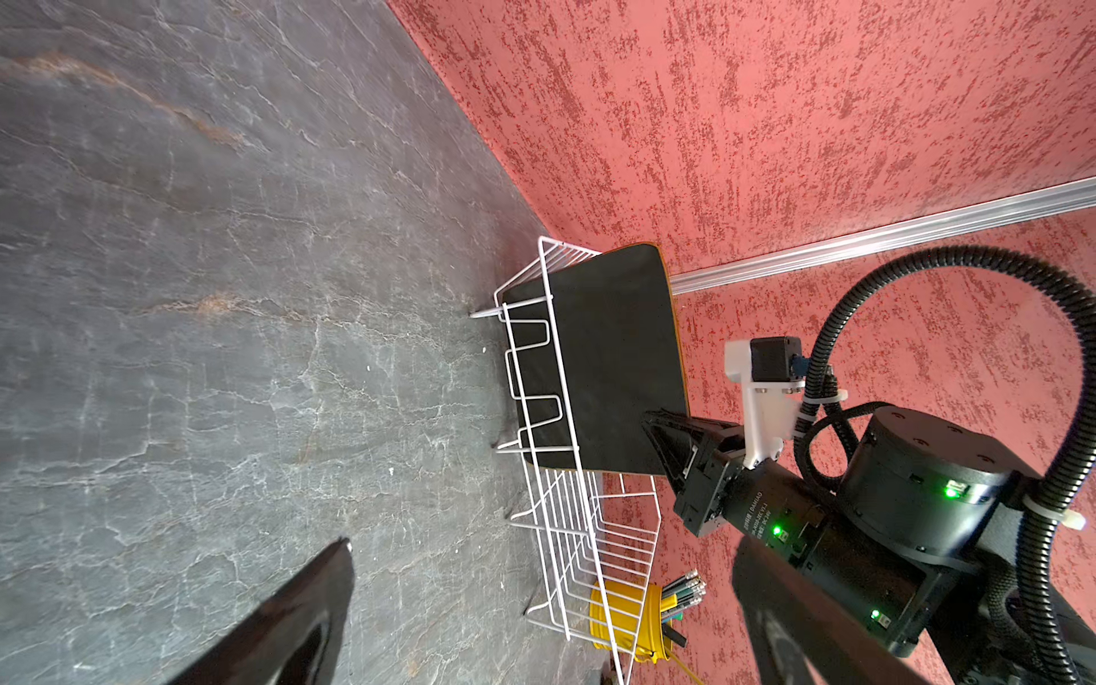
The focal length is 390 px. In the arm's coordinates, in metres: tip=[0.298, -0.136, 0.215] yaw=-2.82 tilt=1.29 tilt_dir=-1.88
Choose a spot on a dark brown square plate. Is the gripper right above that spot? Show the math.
Dark brown square plate: pixel (611, 355)
Spot straight below the gripper: (128, 548)
Error right in the image ~ 0.246 m
Error up in the image ~ 0.148 m
Image right, in the arm's axes = (cos(yaw), sin(yaw)) = (cos(-2.82), sin(-2.82)) = (-0.949, -0.316)
Image up, in the arm's axes = (-sin(yaw), cos(yaw)) = (0.316, -0.949)
Move = error right * image right + error up * image up = 0.246 * (-0.949, -0.316) + 0.148 * (0.316, -0.949) = (-0.187, -0.218) m
New position = tip + move = (0.298, -0.136) + (-0.187, -0.218) = (0.111, -0.354) m
Length of the move = sqrt((-0.187)**2 + (-0.218)**2) = 0.287 m
Lined up (within 0.02 m)? 0.287 >= 0.02, so no
